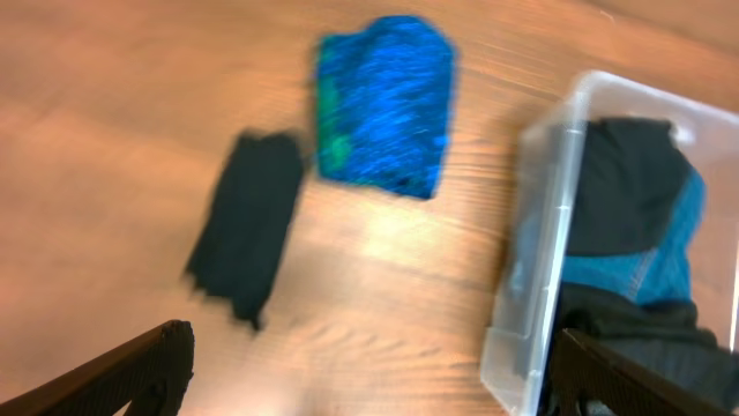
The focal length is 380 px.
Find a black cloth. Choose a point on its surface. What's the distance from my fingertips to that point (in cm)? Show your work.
Where the fingertips would meet: pixel (366, 341), depth ≈ 9.5 cm
Black cloth: pixel (635, 169), depth ≈ 41.0 cm
Ahead = object depth − fingertip depth = 41.0 − 9.5 = 31.5 cm
Right of the fingertips ≈ 29.4 cm
Down from the fingertips ≈ -7.8 cm
Distance = √(ahead² + right² + down²) = √(31.5² + 29.4² + (-7.8)²) = 43.8 cm
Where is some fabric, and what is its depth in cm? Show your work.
Pixel: (386, 65)
Edge pixels: (318, 99), (449, 109)
Span in pixels = √((449 − 318)² + (109 − 99)²) = 131 px
Real span ≈ 15.5 cm
Depth = focal length × real span / span in pixels = 380 × 15.5 / 131 = 45.0 cm
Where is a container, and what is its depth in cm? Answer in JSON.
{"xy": [606, 96], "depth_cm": 40.9}
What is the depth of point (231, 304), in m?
0.411
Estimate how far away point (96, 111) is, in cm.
43.7
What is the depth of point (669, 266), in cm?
45.7
